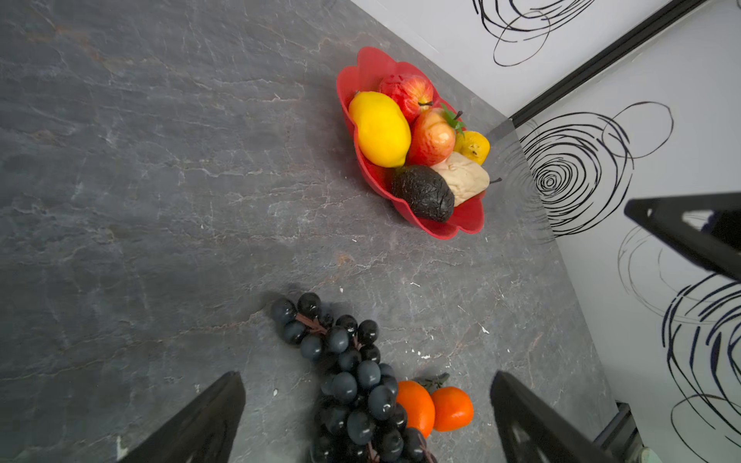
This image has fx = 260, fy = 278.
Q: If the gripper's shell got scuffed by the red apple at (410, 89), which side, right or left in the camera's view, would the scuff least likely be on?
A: left
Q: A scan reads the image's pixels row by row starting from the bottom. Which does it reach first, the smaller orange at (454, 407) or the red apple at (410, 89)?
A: the smaller orange
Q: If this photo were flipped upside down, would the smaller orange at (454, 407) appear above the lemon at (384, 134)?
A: yes
